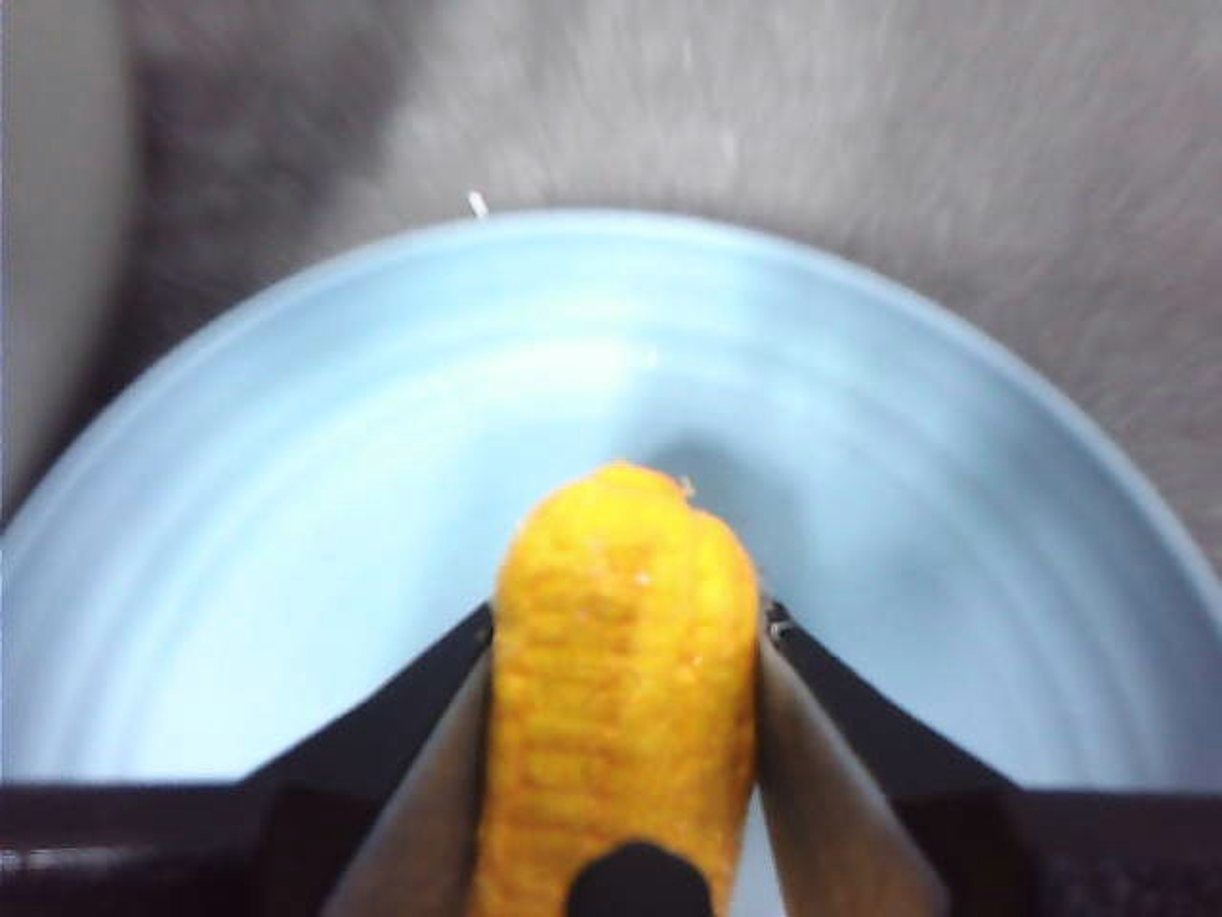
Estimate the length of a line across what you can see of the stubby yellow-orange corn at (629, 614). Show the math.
Physical span ≈ 4.9 cm
Edges: (611, 848), (641, 469)
Apparent span = √((641 − 611)² + (848 − 469)²) = 380 px
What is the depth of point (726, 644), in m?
0.108
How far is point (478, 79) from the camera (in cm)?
18.1
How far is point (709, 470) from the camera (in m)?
0.150
